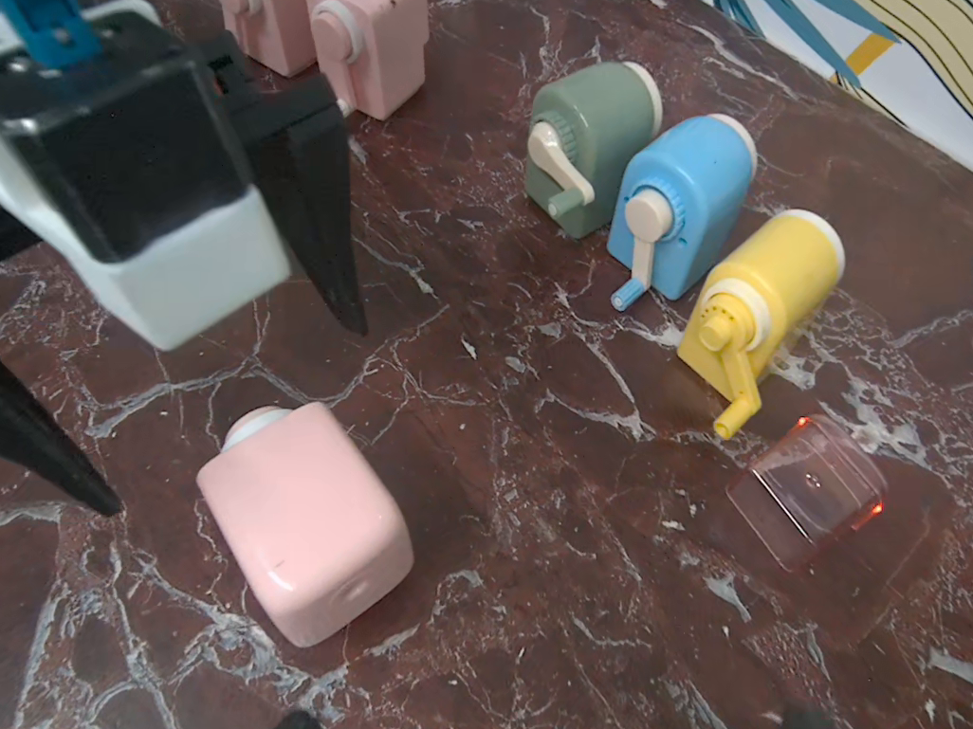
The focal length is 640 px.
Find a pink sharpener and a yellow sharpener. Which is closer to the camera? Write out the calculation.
Pink sharpener: pixel (370, 9), depth ≈ 39.8 cm
Yellow sharpener: pixel (775, 281), depth ≈ 30.3 cm
Depths: 30.3 < 39.8
Closer to the camera: yellow sharpener
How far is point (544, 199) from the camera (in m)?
0.420
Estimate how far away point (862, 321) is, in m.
0.409
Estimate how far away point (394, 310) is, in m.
0.374
